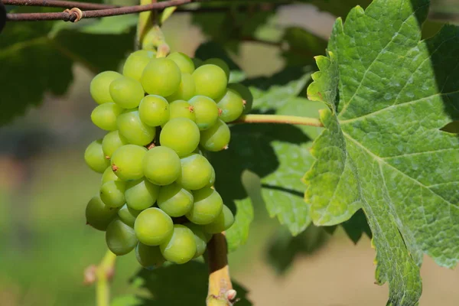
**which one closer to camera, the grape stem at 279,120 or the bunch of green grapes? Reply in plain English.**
Comparing the grape stem at 279,120 with the bunch of green grapes, the nearer to the camera is the bunch of green grapes.

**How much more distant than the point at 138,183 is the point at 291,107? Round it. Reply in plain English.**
Behind the point at 138,183, at a greater camera distance, sits the point at 291,107, by 0.16 m.

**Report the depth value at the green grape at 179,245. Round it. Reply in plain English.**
The green grape at 179,245 appears at a camera distance of 0.37 m.

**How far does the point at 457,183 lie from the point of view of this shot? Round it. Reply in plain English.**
The z-distance from the camera to the point at 457,183 is 0.42 m.

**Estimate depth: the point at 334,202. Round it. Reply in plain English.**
In this image, the depth of the point at 334,202 is roughly 0.40 m.

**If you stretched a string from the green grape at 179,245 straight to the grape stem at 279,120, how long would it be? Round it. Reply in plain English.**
The distance of the green grape at 179,245 from the grape stem at 279,120 is about 0.09 m.

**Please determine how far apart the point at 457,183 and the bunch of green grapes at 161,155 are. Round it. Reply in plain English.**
The distance separating the point at 457,183 and the bunch of green grapes at 161,155 is roughly 0.16 m.

